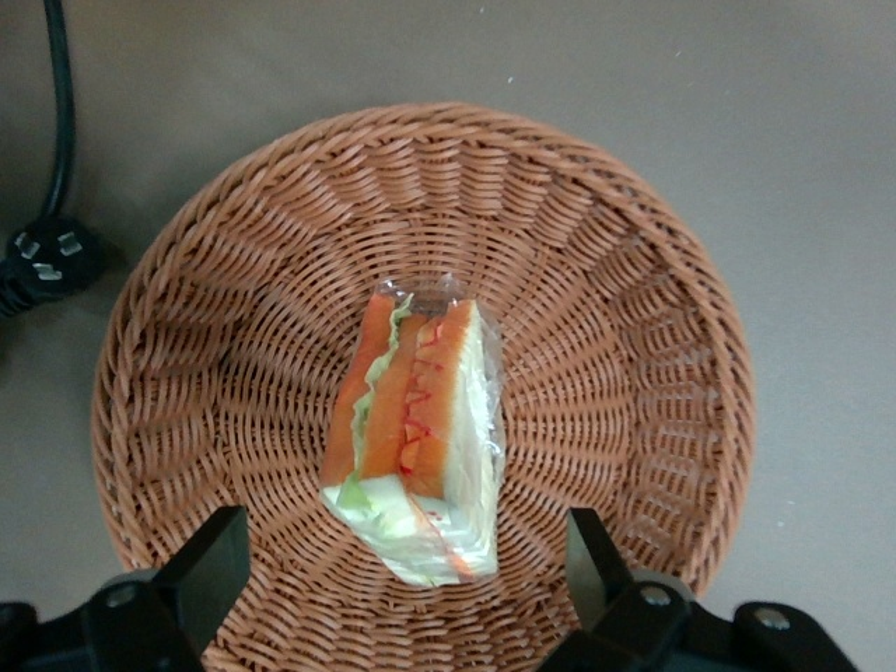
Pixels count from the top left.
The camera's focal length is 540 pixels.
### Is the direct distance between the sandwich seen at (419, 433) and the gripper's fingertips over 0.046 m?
Nope

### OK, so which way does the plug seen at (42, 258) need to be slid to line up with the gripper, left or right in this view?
Right

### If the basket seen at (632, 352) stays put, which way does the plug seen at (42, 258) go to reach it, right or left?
Right

